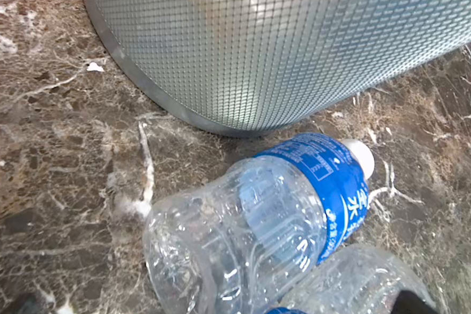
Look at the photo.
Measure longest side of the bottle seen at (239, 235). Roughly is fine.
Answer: 0.12 m
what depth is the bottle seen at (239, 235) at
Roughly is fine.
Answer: 0.15 m
